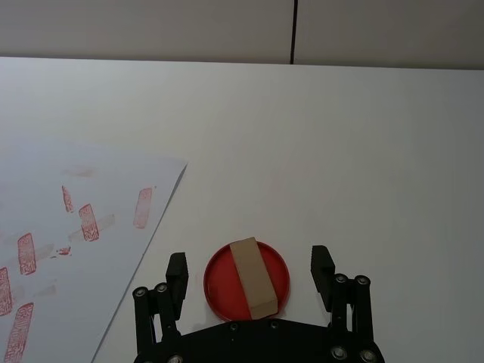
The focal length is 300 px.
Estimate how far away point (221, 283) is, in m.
0.22
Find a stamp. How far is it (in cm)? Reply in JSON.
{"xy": [253, 276], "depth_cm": 18.4}
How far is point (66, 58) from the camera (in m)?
0.45
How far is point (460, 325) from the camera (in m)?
0.20
